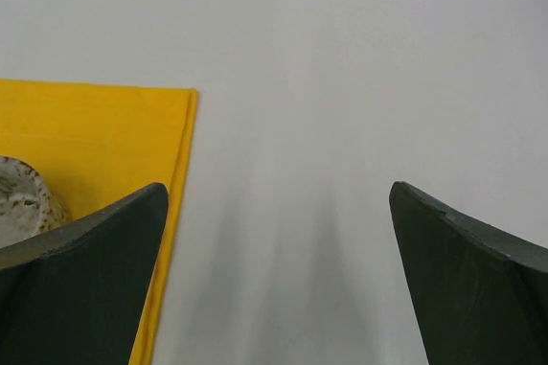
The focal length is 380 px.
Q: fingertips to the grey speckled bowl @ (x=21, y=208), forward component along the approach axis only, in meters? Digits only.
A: 0.028
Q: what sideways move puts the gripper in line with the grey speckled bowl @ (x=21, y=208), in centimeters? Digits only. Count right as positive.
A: -14.9
